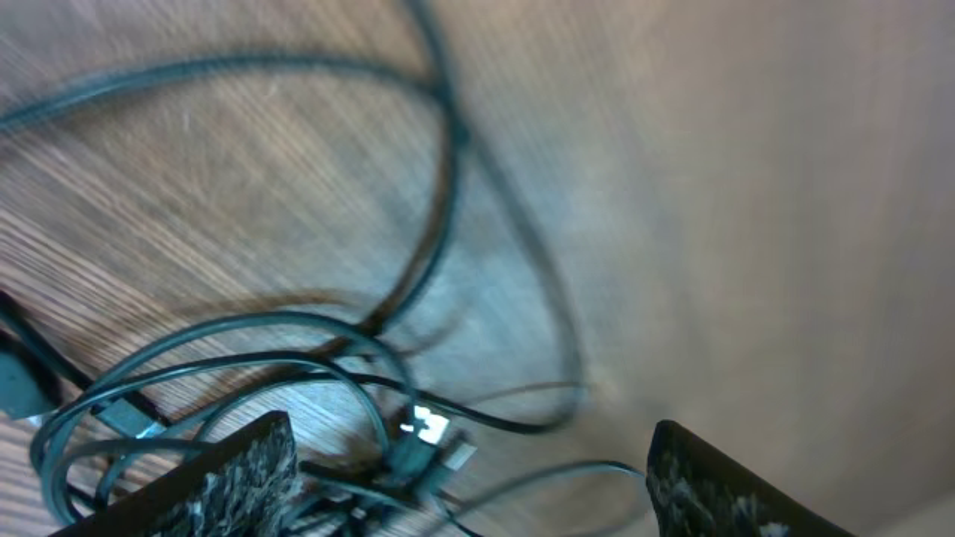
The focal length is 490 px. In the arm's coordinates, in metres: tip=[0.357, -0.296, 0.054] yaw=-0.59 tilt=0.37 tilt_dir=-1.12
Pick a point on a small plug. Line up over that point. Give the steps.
Small plug: pixel (426, 433)
Where the gripper would land: (407, 261)
Error right in the picture ≈ 0.001 m
Error up in the picture ≈ -0.084 m
Picture right, in the arm's axes = (cos(yaw), sin(yaw)) = (cos(-0.59), sin(-0.59)) = (0.831, -0.556)
Picture up, in the arm's axes = (-sin(yaw), cos(yaw)) = (0.556, 0.831)
Move = error right * picture right + error up * picture up = 0.001 * (0.831, -0.556) + (-0.084) * (0.556, 0.831) = (-0.046, -0.070) m
New position = tip + move = (0.357, -0.296) + (-0.046, -0.070) = (0.311, -0.366) m
Length of the move = sqrt((-0.046)^2 + (-0.070)^2) = 0.084 m
Lined up already (within 0.02 m)? 0.084 >= 0.02, so no
